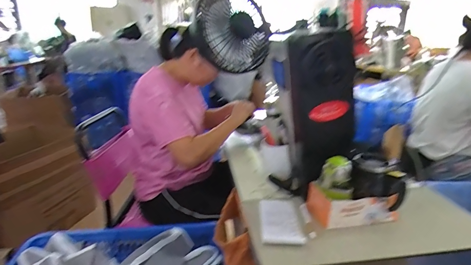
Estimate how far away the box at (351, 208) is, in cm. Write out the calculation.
Edge pixels: (307, 197), (397, 218)
Actual span ≈ 22.5 cm
Span in pixels = √((397 − 307)² + (218 − 197)²) = 92 px
Focal length ≈ 300 px
Distance from the camera = focal length × actual span ÷ span in pixels = 300 × 22.5 ÷ 92 = 73.4 cm
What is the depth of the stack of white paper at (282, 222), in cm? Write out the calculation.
Edge pixels: (261, 237), (306, 237)
Actual span ≈ 10.6 cm
Span in pixels = 306 − 261 = 45 px
Distance from the camera = focal length × actual span ÷ span in pixels = 300 × 10.6 ÷ 45 = 70.7 cm
